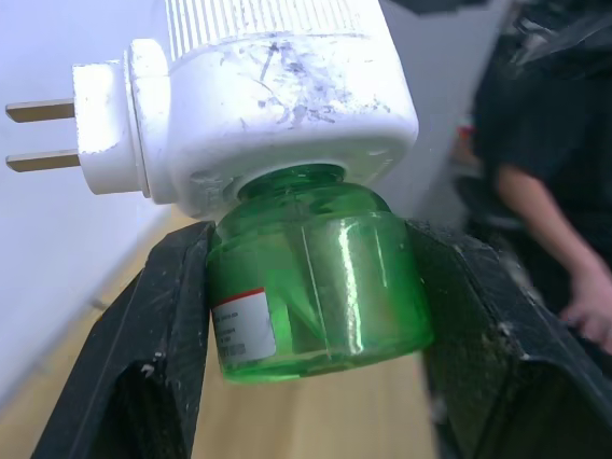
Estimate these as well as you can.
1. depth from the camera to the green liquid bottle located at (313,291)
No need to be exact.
Its depth is about 7 cm.
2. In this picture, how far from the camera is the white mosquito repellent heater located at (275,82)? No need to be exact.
I'd estimate 8 cm.
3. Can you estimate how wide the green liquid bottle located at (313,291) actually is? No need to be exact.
4 cm wide.
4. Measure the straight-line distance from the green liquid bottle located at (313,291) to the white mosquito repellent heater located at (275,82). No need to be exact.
It's about 4 cm.
